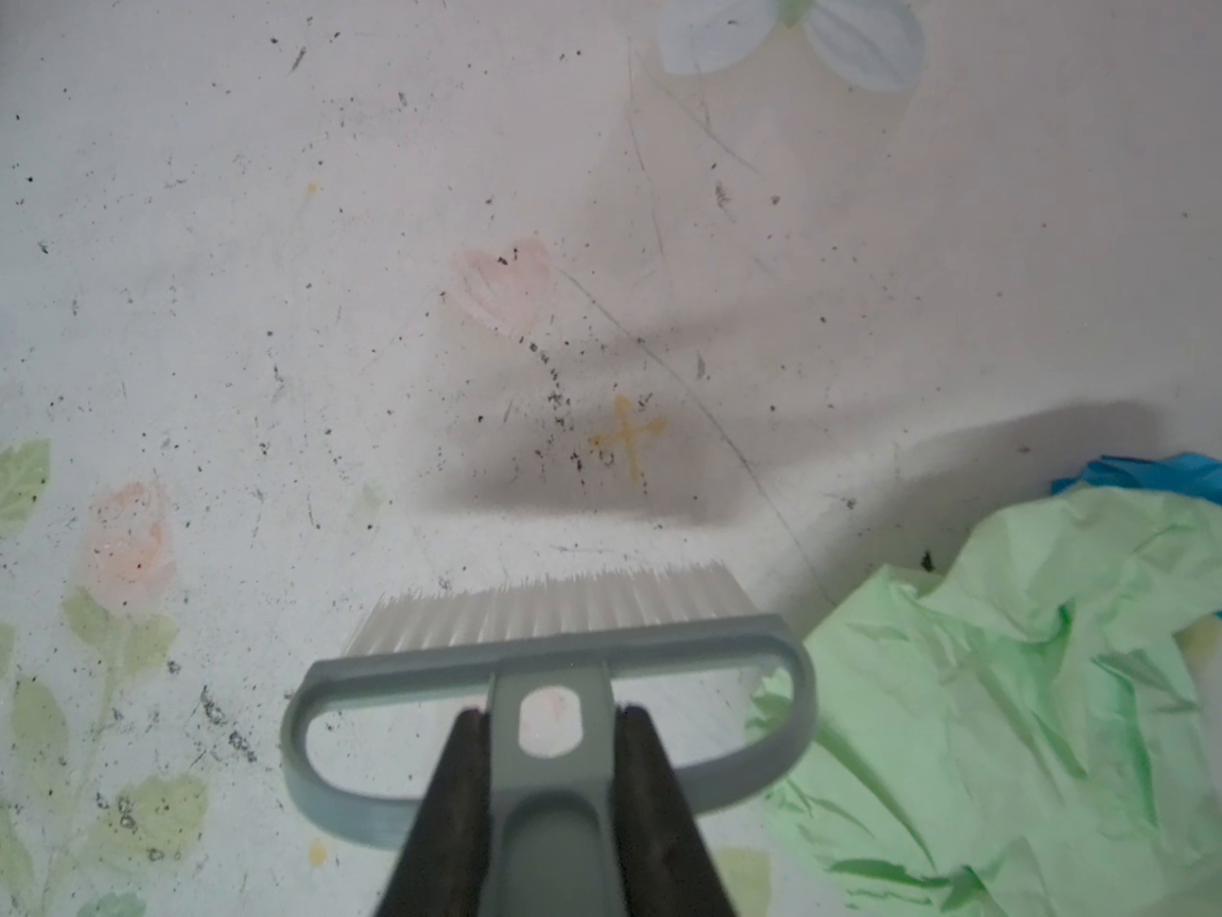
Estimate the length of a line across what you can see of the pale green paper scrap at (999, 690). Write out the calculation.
Physical span ≈ 11.4 cm
Edges: (824, 620), (1209, 775)
Apparent span = √((1209 - 824)² + (775 - 620)²) = 415 px
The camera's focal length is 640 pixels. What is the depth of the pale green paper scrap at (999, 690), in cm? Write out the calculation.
Distance = focal length · physical span / apparent span = 640 · 11.4 / 415 = 17.6 cm
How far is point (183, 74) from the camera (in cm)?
26.3
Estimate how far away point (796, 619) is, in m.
0.198
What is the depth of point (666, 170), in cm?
21.7
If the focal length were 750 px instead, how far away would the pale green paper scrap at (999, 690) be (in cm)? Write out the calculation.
Distance = focal length · physical span / apparent span = 750 · 11.4 / 415 = 20.6 cm
